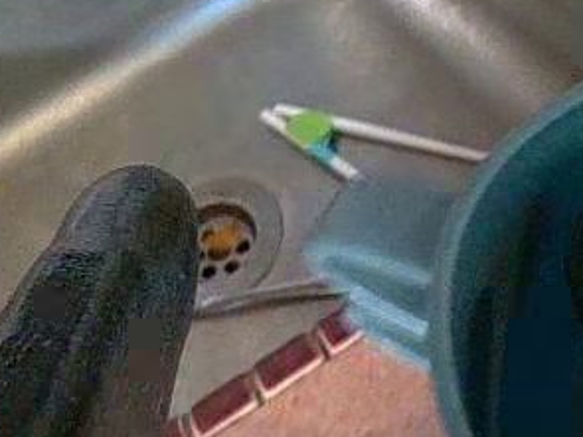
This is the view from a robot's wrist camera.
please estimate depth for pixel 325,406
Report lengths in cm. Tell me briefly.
19.9 centimeters or so.

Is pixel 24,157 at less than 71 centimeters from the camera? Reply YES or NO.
YES.

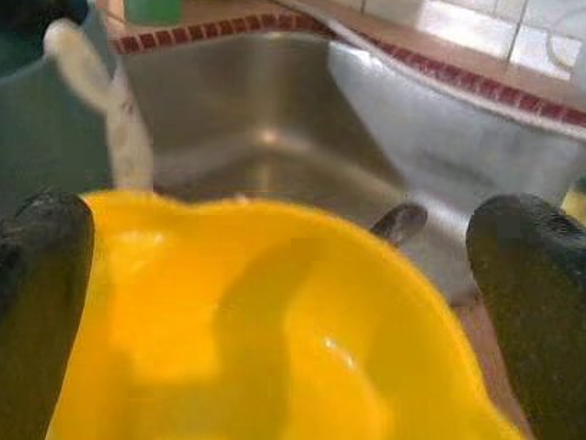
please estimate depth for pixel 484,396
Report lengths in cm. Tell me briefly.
15.1 centimeters or so.

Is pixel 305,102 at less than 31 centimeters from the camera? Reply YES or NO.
NO.

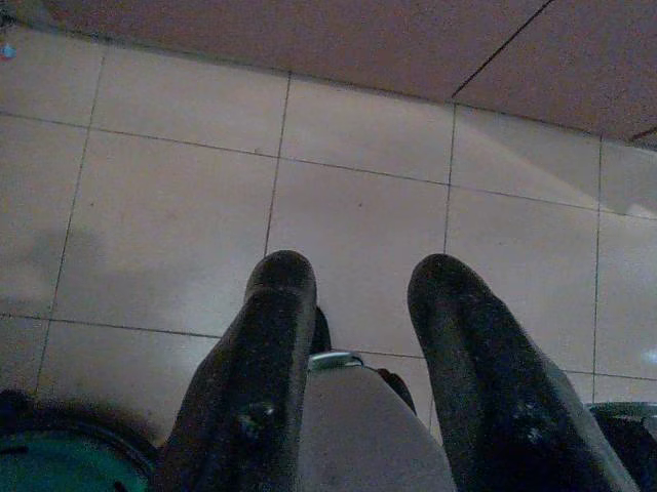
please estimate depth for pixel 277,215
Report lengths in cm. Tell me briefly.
66.2 centimeters or so.

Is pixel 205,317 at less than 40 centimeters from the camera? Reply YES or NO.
NO.

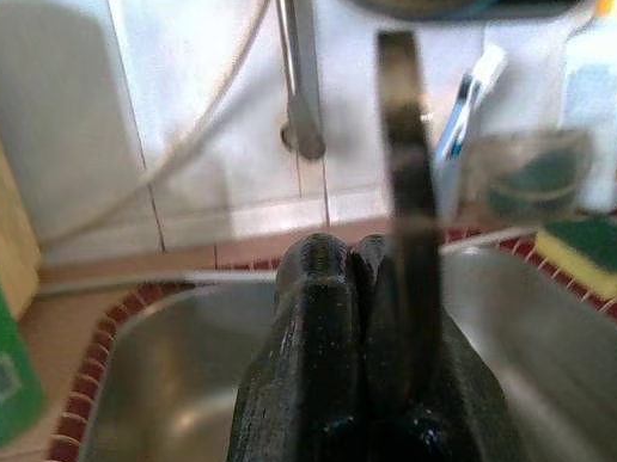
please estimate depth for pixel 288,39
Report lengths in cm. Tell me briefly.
46.0 centimeters or so.

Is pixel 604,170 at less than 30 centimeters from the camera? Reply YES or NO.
NO.

